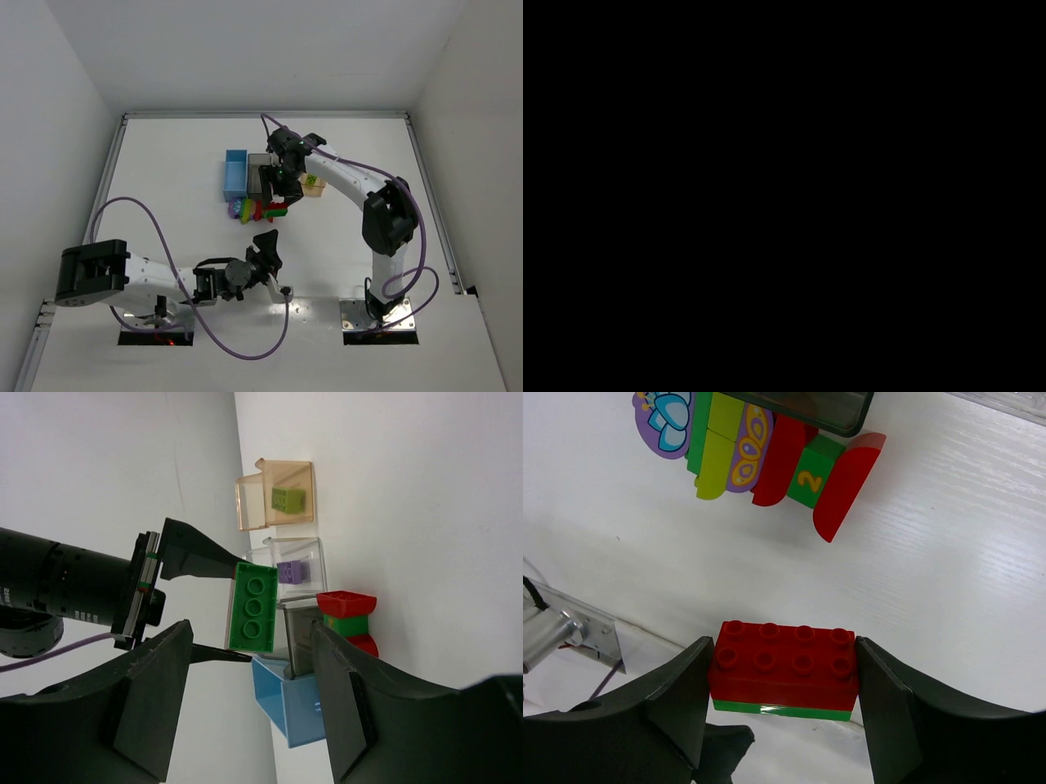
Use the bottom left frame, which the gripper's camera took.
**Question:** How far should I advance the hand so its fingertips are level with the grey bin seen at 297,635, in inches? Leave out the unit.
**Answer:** 4.1

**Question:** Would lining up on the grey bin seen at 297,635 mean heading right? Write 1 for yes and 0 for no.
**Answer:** 1

